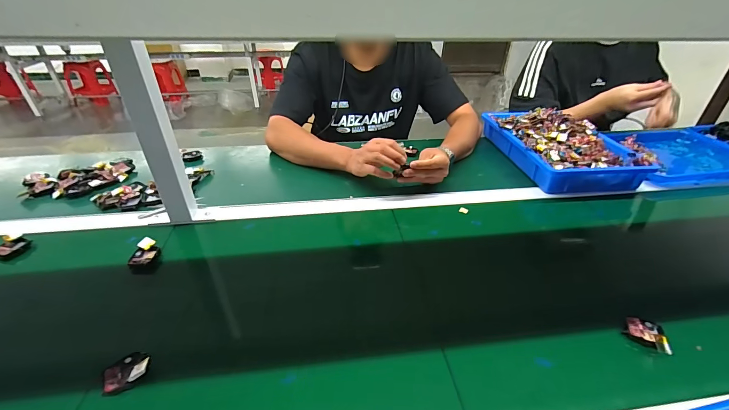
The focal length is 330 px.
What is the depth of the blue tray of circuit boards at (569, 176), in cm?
83.4
